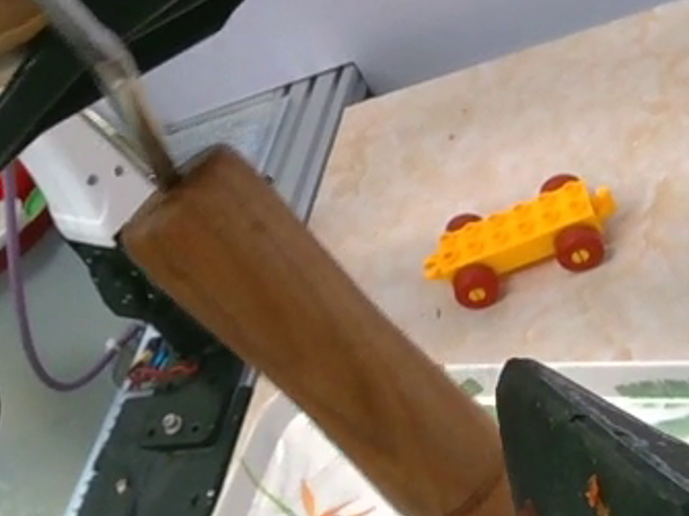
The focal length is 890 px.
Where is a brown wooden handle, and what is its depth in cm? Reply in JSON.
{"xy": [221, 245], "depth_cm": 16.0}
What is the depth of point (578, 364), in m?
0.46
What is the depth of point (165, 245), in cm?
16.1
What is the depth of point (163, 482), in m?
0.59
